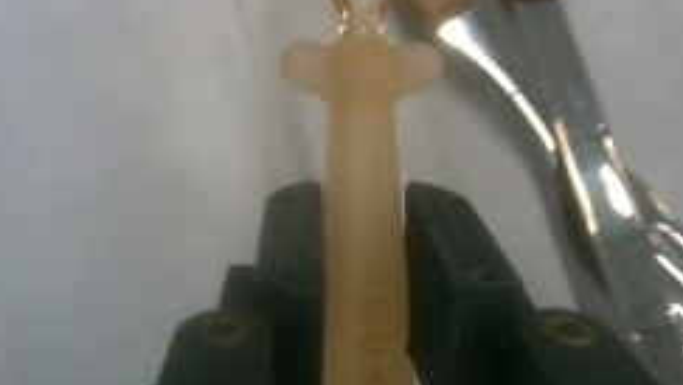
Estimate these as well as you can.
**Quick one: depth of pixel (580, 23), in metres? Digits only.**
0.149

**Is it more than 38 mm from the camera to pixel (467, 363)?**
yep

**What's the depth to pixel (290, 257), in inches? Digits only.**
3.0

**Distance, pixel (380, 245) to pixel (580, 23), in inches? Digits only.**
3.8

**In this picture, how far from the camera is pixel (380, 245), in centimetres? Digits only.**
8.4

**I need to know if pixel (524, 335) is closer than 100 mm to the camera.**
yep

